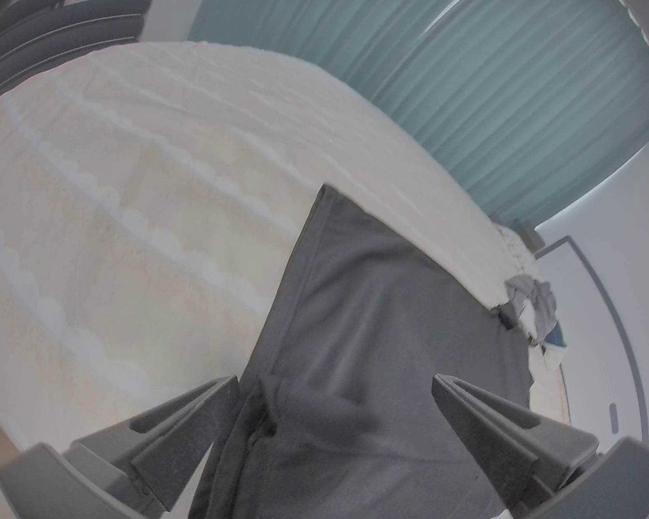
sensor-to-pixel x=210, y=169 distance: 0.17 m
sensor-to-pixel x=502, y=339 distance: 0.30 m
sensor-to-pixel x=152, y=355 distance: 0.08 m
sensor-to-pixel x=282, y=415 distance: 0.09 m
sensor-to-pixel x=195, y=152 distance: 0.17 m
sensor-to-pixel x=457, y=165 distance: 1.33 m
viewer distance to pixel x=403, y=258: 0.24 m
